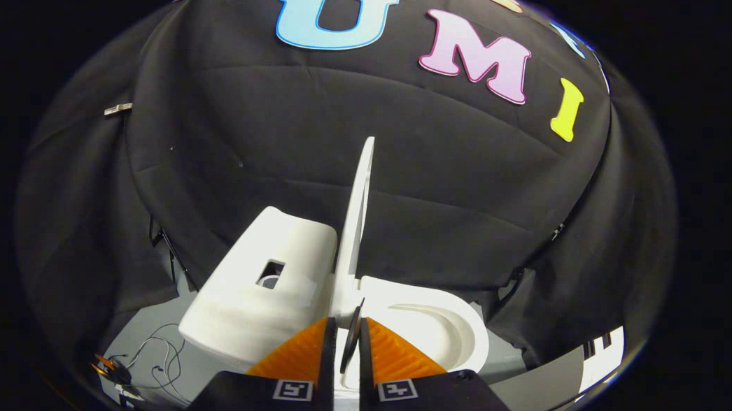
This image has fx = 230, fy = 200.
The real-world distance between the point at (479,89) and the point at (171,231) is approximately 163 centimeters.
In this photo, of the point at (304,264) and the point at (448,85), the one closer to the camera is the point at (304,264).
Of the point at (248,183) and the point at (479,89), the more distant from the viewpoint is the point at (248,183).
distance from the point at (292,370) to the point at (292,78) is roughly 75 centimeters
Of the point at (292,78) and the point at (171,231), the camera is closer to the point at (292,78).
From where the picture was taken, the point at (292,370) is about 7 centimeters away.
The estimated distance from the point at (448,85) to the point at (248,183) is 79 centimeters.
